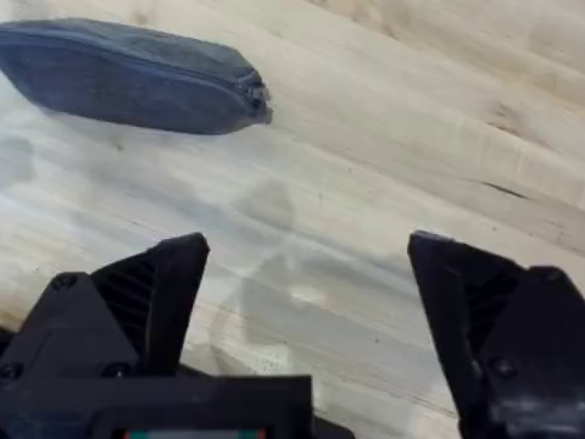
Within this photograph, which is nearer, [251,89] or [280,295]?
[251,89]

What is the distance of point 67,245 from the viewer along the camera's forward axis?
16.99 inches

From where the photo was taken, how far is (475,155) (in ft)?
1.47

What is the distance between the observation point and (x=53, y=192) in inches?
17.09

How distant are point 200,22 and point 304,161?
6.88 inches

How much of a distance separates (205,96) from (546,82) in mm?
349

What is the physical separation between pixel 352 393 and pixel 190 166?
0.888ft

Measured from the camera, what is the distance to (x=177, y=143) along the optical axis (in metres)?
0.44

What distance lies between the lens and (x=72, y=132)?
0.44 meters

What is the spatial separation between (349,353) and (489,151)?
0.25m

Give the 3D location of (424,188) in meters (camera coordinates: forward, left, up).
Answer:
(0.445, -0.133, 0.031)

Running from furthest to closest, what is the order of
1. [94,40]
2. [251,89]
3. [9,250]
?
[9,250]
[251,89]
[94,40]

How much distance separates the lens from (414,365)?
434 mm

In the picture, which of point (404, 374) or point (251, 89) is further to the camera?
point (404, 374)

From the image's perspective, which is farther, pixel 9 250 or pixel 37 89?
pixel 9 250

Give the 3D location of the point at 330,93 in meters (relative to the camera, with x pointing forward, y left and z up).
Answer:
(0.448, -0.039, 0.128)

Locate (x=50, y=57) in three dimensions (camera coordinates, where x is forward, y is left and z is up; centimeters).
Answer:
(35.5, 19.1, 12.8)

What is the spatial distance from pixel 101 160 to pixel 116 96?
0.250ft

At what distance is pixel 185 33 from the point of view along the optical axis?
17.61 inches

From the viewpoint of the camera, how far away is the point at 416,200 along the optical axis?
444mm

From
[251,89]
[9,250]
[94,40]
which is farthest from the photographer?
[9,250]

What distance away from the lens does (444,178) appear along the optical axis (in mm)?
446

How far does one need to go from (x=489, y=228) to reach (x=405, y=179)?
0.10 meters
